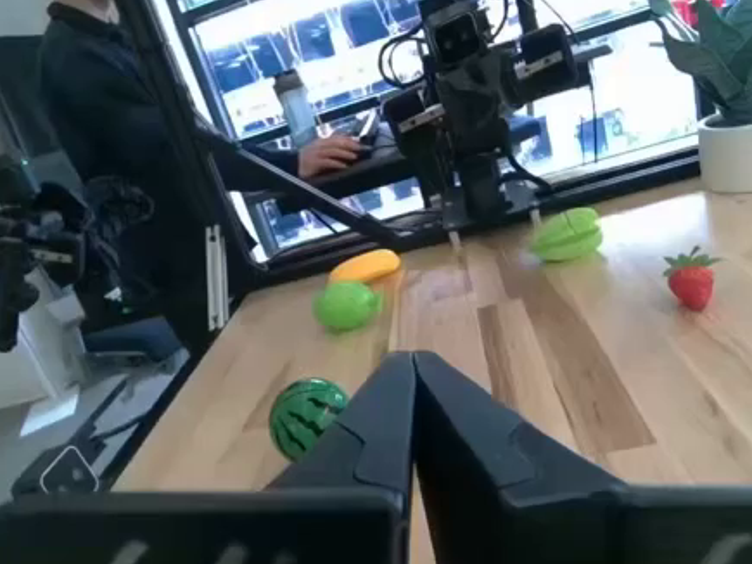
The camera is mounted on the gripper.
Should the camera swing left or right to carry the tiny strawberry at pixel (688, 275) away from the centre of the view? Answer: left
Which side of the striped watermelon at pixel (308, 405), left or right from the camera's view, can a gripper come in from sideways with no risk of bumping the tiny strawberry at pixel (688, 275)? Answer: left
If the next step is backing off from the striped watermelon at pixel (308, 405), which way, left or right in the camera image, should the gripper head? Answer: right
